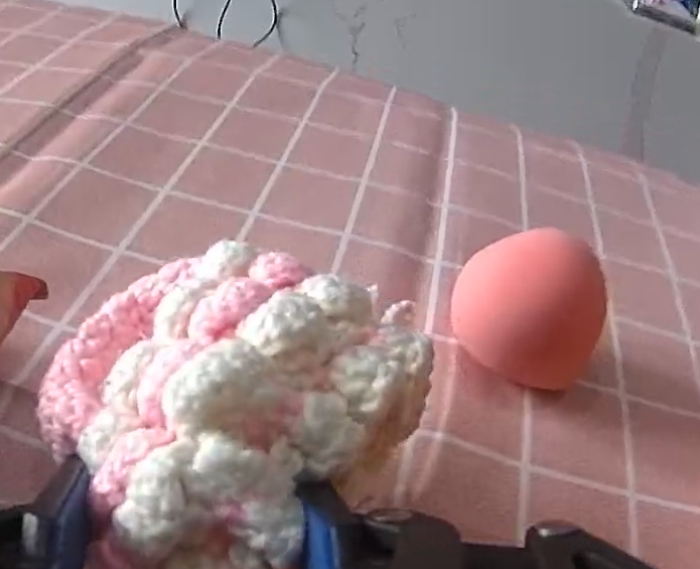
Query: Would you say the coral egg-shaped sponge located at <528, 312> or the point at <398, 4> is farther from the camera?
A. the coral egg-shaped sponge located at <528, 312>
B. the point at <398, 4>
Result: B
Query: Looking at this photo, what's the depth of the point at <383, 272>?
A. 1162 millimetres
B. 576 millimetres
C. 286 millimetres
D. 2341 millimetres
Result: C
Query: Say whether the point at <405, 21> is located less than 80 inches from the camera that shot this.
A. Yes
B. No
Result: A
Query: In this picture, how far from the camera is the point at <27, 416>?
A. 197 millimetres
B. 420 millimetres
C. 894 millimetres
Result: A
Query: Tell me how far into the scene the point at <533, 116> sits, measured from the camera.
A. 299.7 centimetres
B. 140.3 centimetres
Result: B
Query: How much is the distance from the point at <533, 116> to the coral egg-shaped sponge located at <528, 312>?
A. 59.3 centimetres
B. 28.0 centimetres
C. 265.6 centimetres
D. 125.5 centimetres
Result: D
